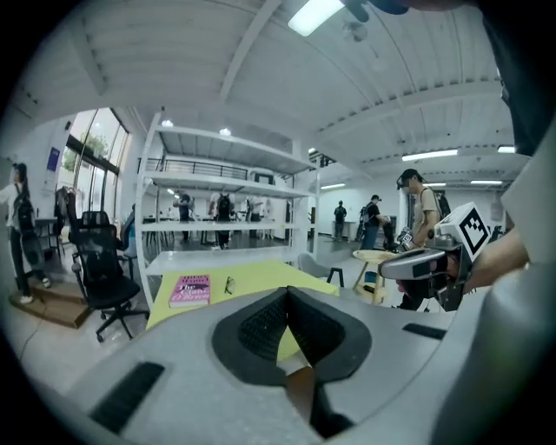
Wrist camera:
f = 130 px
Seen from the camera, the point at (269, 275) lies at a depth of 77cm.
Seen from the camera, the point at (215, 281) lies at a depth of 64cm.
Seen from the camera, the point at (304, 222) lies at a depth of 226cm.
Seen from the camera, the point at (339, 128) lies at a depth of 195cm.
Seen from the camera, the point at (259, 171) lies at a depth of 148cm.
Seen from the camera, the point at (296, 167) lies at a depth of 183cm.
